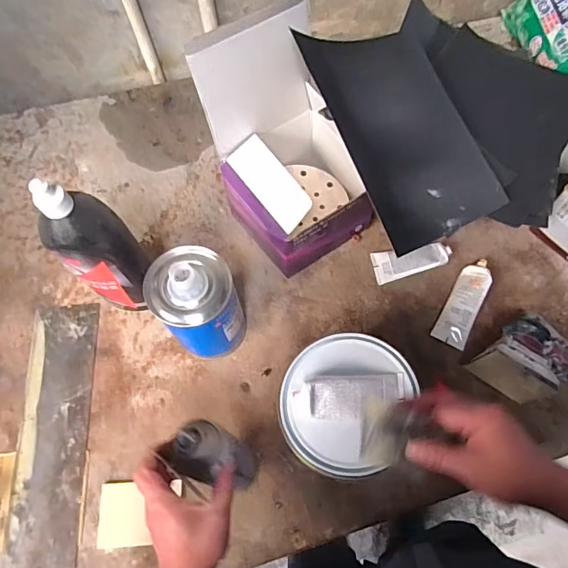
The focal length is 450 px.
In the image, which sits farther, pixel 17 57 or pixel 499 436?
pixel 17 57

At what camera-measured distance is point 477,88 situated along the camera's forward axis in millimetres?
631

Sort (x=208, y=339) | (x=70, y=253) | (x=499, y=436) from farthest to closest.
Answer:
(x=208, y=339), (x=70, y=253), (x=499, y=436)

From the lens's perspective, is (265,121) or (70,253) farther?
(265,121)

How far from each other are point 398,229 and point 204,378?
1.090 feet

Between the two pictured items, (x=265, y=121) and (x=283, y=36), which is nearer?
(x=283, y=36)

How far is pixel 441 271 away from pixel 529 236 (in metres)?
0.15

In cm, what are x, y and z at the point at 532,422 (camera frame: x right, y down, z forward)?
(34.9, 19.5, 57.3)

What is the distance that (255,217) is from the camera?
24.13 inches

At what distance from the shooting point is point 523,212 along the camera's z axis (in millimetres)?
555

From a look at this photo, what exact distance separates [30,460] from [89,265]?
27.7 centimetres

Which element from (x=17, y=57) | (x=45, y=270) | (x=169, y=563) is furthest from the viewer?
(x=17, y=57)

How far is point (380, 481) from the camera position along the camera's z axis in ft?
1.79

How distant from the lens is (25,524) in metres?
0.56

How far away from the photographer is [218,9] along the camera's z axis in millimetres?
765

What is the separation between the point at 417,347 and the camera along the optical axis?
0.62 meters

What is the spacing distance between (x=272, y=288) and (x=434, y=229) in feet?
0.82

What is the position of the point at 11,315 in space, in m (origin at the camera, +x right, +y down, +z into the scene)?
(-0.384, 0.051, 0.678)

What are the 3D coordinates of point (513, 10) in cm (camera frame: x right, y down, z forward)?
(41.9, -48.7, 81.5)

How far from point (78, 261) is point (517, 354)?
54.0 centimetres

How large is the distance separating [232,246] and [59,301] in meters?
0.26

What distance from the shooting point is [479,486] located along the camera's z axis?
33.5cm

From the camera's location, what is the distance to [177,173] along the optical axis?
0.76 m
